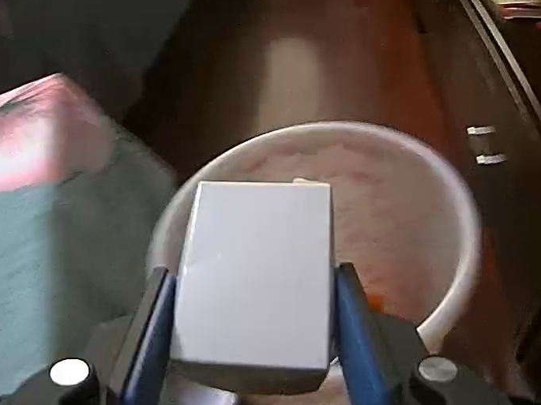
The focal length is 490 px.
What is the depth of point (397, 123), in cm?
107.8
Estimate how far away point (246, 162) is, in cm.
39.8
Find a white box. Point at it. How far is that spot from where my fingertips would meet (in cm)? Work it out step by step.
Where the fingertips would meet: pixel (260, 289), depth ~ 12.9 cm
White box: pixel (256, 264), depth ~ 11.2 cm
Forward = object depth - fingertip depth = 11.2 - 12.9 = -1.7 cm
Right of the fingertips ~ -0.1 cm
Down from the fingertips ~ -1.1 cm
Straight-line distance = sqrt(forward**2 + right**2 + down**2) = sqrt((-1.7)**2 + (-0.1)**2 + (-1.1)**2) = 2.0 cm
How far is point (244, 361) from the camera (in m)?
0.097
